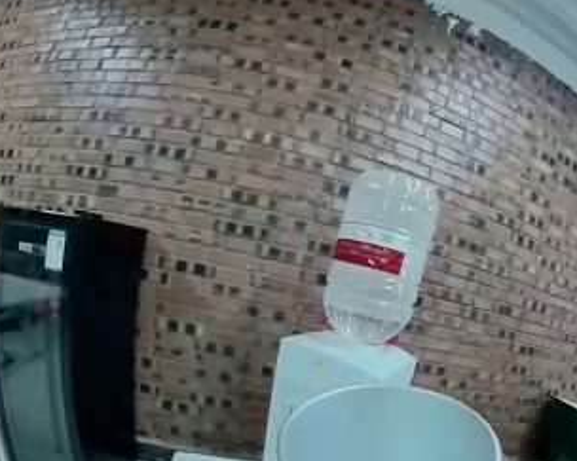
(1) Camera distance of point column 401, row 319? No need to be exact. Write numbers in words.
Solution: Sixty-two centimetres
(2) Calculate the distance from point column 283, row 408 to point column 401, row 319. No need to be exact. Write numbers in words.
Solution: Thirty-eight centimetres
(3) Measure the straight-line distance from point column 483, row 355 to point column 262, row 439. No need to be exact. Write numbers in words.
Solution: One hundred ten centimetres
